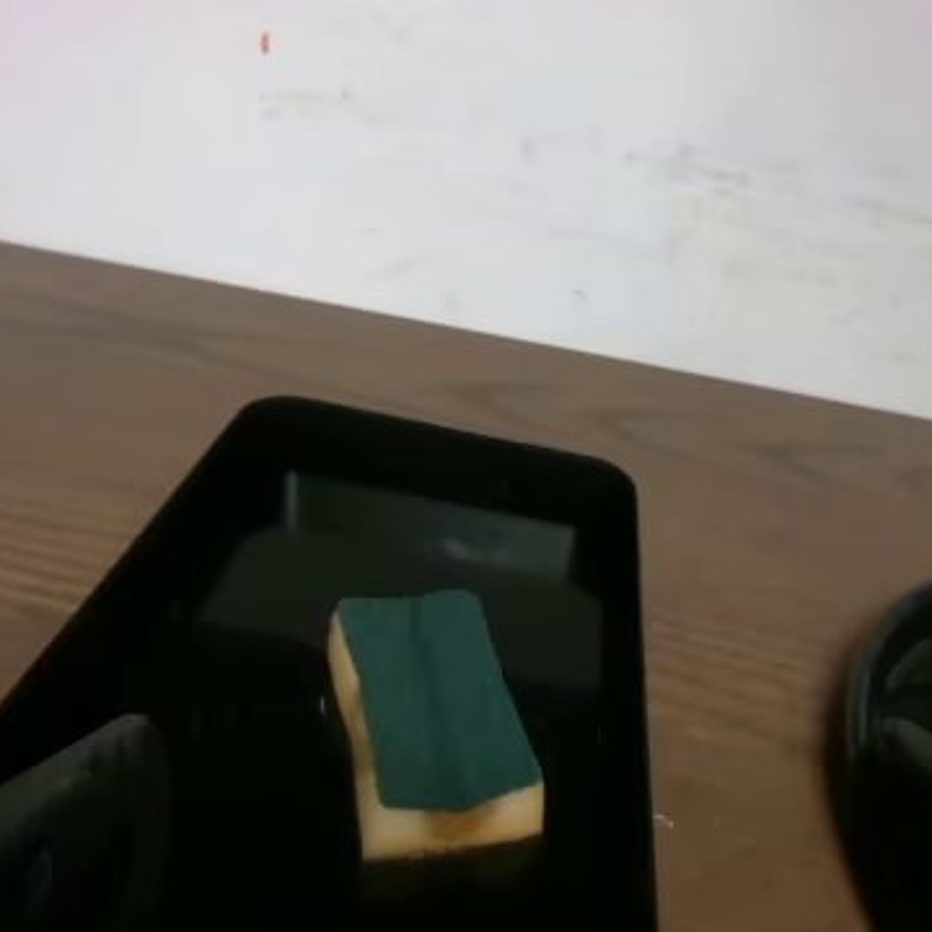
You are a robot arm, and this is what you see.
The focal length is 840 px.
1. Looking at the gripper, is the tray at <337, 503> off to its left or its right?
Left
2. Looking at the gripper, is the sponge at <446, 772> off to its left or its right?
Left
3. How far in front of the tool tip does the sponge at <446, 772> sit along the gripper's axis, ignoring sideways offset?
About 12 centimeters
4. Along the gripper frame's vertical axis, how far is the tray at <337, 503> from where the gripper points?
Down 12 centimeters
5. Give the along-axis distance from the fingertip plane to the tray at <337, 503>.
About 28 centimeters
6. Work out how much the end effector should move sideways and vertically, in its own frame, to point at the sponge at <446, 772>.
Left 2 centimeters, then down 12 centimeters
